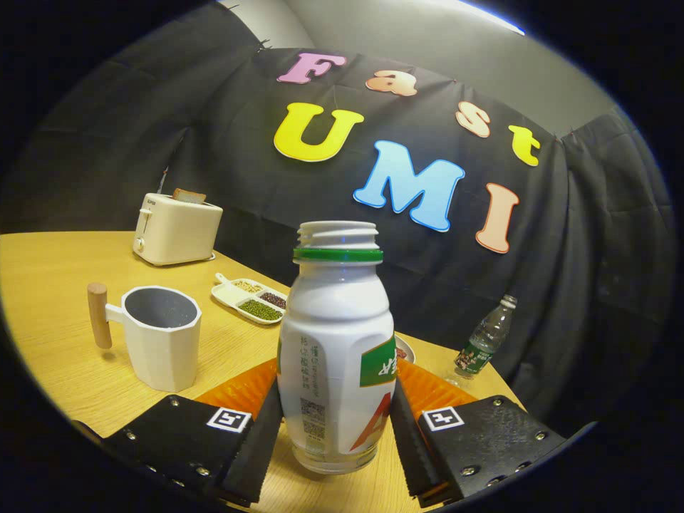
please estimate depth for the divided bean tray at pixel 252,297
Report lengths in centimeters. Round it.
42 centimeters.
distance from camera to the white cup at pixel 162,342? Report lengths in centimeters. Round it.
It's about 12 centimeters away.
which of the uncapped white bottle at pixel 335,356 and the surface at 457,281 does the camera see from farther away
That's the surface at 457,281.
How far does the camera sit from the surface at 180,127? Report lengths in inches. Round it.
29 inches or so.
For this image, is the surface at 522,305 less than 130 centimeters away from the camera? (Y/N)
Y
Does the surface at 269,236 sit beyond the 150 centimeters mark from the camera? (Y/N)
N
